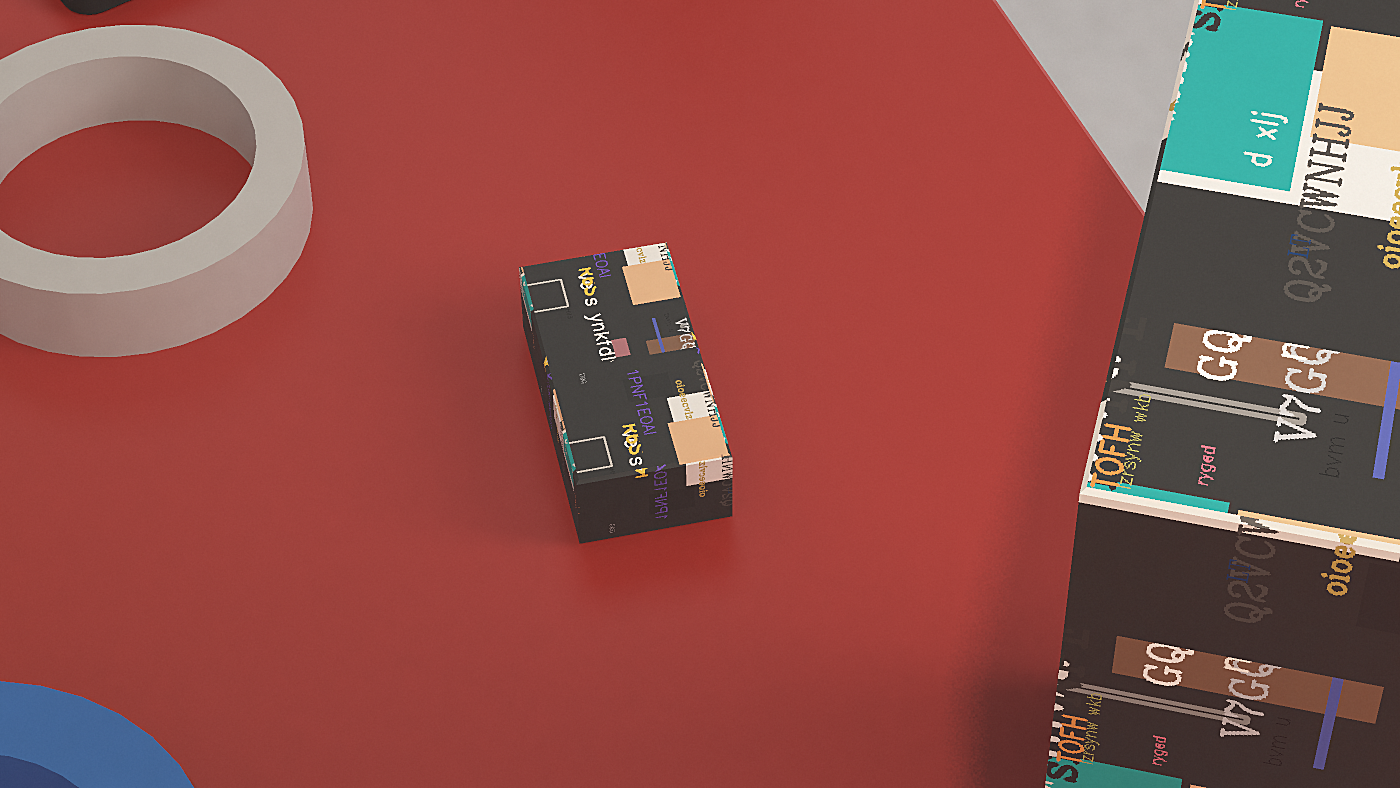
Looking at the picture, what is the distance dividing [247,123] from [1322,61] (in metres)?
0.436

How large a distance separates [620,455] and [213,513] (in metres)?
0.105

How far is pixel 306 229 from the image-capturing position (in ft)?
2.976

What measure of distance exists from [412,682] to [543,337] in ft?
0.319

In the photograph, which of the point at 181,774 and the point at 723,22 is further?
the point at 723,22

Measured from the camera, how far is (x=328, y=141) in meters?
0.934

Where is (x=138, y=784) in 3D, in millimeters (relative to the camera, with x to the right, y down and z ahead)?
(-122, 84, 734)

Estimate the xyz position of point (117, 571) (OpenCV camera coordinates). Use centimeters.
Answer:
(-14.3, 4.4, 83.4)

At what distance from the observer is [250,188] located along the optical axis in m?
0.888

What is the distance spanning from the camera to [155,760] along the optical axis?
0.738 meters

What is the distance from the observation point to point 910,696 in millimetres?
807

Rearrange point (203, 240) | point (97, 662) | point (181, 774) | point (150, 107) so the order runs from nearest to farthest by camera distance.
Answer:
1. point (181, 774)
2. point (97, 662)
3. point (203, 240)
4. point (150, 107)

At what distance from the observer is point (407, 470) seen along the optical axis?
2.805ft

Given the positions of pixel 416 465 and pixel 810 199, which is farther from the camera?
pixel 810 199

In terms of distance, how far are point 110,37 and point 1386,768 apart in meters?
0.518

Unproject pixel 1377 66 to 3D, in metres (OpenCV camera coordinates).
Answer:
(0.107, -0.052, 0.536)

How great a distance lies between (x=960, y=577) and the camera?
83.1cm

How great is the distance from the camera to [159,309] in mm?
872

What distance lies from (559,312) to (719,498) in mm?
65

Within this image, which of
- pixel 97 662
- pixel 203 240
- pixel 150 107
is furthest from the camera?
pixel 150 107

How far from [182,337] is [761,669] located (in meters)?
0.183

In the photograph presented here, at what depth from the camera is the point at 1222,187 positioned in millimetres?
519
